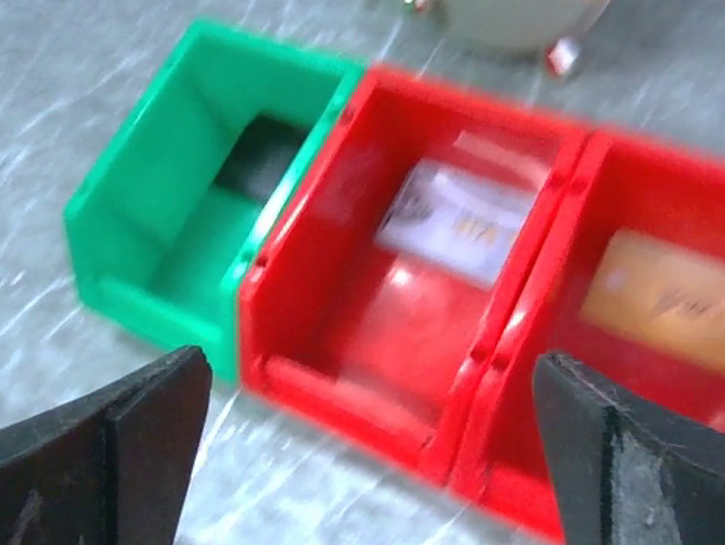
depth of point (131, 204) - 0.364m
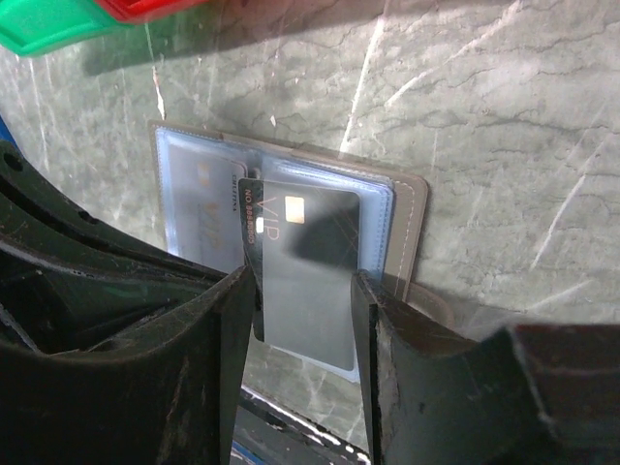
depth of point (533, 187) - 0.112m
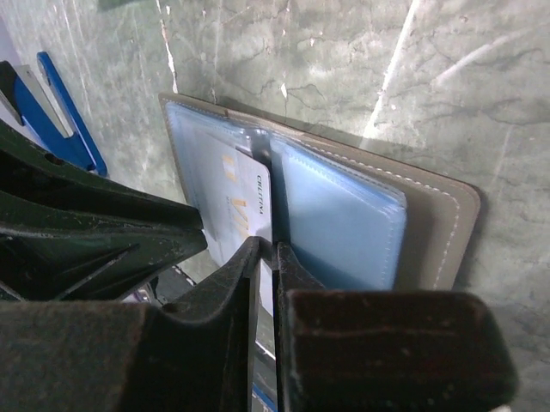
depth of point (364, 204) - 0.093m
